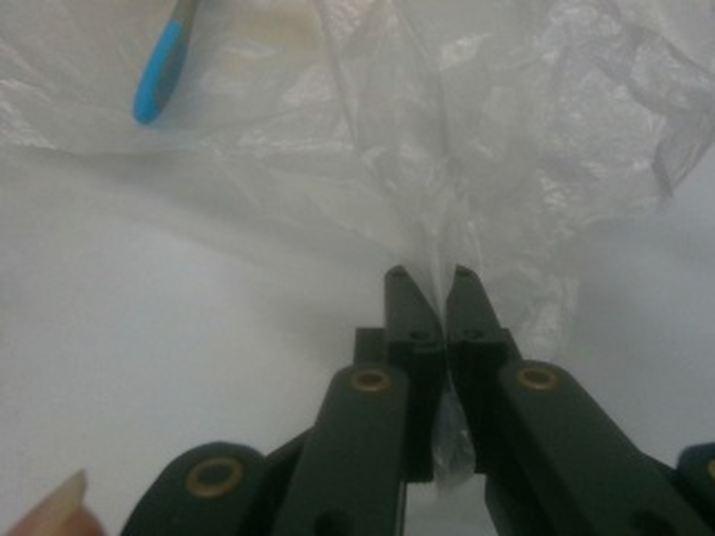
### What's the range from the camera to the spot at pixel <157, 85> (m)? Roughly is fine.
0.19 meters.

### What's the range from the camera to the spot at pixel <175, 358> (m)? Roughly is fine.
0.16 meters.

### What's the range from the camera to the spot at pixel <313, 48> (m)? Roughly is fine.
0.19 meters.

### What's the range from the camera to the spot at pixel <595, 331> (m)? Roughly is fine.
0.15 meters.

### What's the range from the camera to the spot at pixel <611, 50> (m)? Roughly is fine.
0.15 meters.

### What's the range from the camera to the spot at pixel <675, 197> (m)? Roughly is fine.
0.16 meters.

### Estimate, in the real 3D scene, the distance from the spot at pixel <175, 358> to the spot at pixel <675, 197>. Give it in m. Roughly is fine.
0.18 meters.

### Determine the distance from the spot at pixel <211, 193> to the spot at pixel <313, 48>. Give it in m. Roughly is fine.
0.07 meters.

